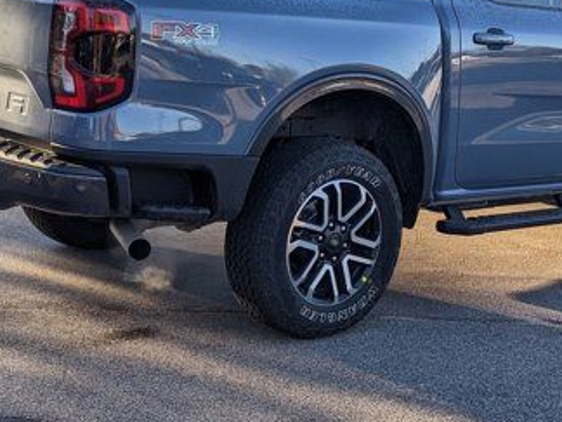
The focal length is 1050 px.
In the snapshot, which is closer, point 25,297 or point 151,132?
point 151,132

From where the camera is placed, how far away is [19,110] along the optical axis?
4.02 metres

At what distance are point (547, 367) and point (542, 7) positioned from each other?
184 centimetres

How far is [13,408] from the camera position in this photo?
3.75 m

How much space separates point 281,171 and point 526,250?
2490 millimetres

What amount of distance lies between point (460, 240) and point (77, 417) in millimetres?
3336

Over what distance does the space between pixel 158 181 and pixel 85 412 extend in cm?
91

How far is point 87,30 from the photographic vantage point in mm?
3761

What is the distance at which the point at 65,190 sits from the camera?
12.7 feet

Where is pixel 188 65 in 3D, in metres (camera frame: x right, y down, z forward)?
(-0.35, -0.54, 3.90)

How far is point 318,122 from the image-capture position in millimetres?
4618

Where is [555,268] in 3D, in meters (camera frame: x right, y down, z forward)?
(1.57, 0.33, 5.95)

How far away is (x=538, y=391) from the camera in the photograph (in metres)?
4.13

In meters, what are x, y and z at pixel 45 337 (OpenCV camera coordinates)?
(-0.98, 0.52, 4.45)

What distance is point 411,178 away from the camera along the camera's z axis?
4895 mm

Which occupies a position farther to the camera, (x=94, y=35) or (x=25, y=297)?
(x=25, y=297)

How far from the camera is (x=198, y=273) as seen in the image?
552cm

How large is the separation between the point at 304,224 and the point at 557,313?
1495 millimetres

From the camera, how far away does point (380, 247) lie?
183 inches

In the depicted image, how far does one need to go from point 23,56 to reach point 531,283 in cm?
300

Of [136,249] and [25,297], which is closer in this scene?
[136,249]
